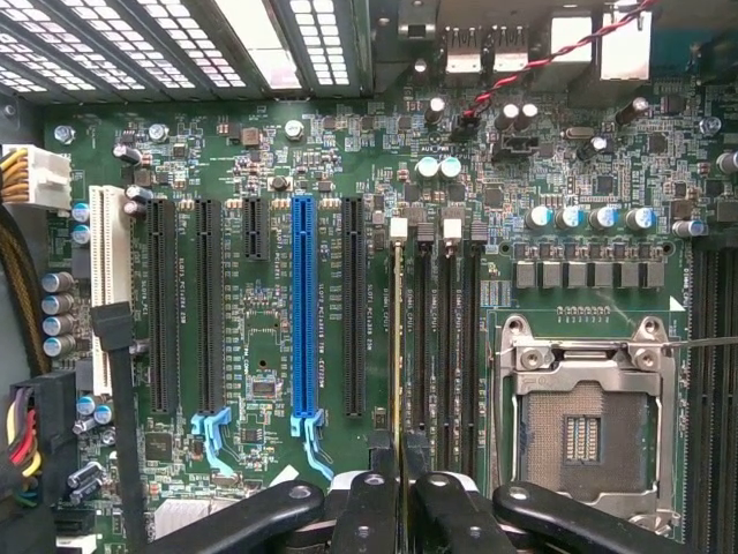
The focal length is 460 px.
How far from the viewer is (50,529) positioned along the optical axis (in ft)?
0.58

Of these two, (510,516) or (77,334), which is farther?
(77,334)

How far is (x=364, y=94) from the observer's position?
0.614ft

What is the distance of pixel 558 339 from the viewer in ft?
0.62

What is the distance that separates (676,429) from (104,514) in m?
0.25

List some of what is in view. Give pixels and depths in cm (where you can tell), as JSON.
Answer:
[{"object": "empty processor socket", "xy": [582, 433], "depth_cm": 18.7}, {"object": "ram", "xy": [400, 346]}]

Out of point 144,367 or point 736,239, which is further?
point 144,367

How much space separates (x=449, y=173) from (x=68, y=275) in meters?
0.17

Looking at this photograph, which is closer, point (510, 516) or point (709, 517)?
point (510, 516)

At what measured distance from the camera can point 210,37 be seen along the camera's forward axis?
0.460 ft

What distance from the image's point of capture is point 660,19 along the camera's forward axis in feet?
0.53

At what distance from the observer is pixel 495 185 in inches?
7.41

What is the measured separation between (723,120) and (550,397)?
134 mm

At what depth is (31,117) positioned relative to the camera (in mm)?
193

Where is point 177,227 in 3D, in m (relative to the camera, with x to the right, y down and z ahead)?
(-0.082, -0.024, 0.194)

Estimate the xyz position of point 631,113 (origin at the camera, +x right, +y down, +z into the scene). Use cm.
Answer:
(10.4, -6.6, 17.7)

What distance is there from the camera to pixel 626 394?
0.19m

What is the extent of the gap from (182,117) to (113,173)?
0.128 ft
